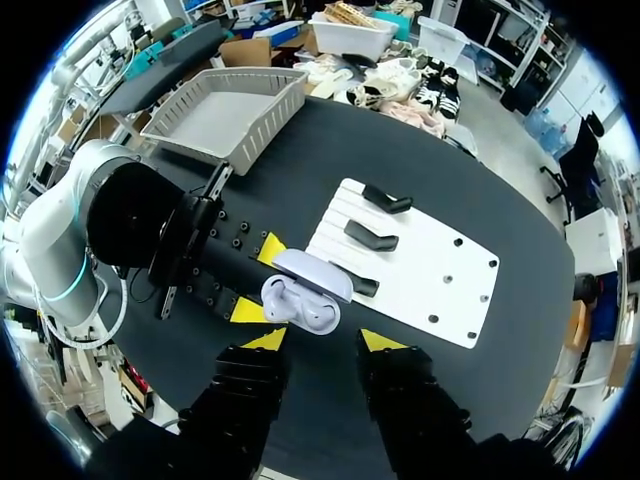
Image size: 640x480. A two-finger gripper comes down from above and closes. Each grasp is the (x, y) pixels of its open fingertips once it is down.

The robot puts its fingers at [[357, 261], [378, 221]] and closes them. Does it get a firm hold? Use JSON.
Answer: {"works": true}

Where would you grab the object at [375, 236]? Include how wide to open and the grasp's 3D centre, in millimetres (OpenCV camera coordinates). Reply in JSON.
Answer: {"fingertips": [[361, 254], [373, 227]], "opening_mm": 42, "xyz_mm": [58, -14, 278]}

